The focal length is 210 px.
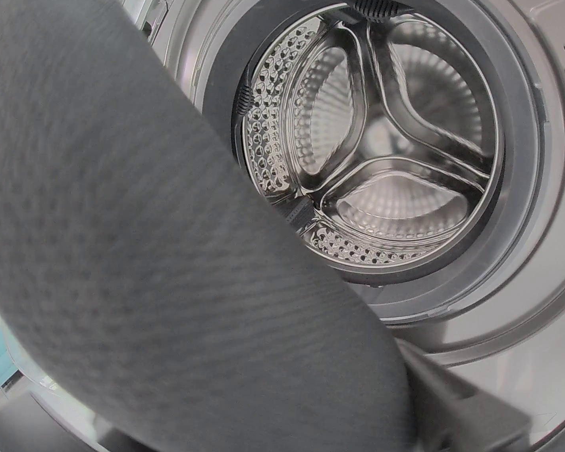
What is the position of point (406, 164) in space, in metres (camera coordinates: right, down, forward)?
(0.239, -0.122, 0.349)

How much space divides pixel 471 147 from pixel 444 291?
0.322 meters

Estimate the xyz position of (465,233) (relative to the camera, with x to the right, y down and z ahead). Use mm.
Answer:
(171, 6, 148)

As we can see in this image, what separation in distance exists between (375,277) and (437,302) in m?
0.106

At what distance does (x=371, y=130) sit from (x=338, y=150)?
0.297 feet

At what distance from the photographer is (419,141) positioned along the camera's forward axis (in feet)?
1.021

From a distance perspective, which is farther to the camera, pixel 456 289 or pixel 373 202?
pixel 373 202

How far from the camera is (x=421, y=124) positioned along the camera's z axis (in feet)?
0.967

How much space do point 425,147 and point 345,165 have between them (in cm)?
17.2

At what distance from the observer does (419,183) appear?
0.350 m

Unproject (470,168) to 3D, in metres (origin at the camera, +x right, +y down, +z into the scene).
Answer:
(0.339, -0.109, 0.277)

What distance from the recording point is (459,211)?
317mm

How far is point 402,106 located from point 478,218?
0.895 ft

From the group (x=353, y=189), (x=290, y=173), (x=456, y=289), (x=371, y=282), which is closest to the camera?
(x=456, y=289)

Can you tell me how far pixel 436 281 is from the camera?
0.466 feet

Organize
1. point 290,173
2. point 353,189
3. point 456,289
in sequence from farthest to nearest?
point 290,173 → point 353,189 → point 456,289

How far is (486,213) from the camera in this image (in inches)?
4.84

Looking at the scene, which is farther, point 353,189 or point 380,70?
point 353,189

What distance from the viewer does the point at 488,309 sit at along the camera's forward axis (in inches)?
4.12

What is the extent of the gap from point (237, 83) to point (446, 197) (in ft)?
1.339

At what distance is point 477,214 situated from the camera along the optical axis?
13.7 centimetres

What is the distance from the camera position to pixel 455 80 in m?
0.237

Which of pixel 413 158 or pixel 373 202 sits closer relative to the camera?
pixel 413 158
